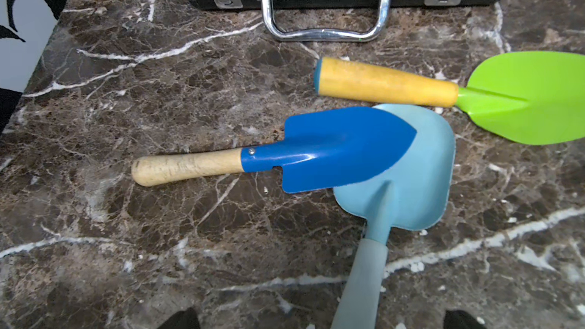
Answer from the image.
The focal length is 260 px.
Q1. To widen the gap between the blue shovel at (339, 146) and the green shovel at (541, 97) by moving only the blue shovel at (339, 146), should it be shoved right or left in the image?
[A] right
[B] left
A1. [B]

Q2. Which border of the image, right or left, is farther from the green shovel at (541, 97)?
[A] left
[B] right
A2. [A]

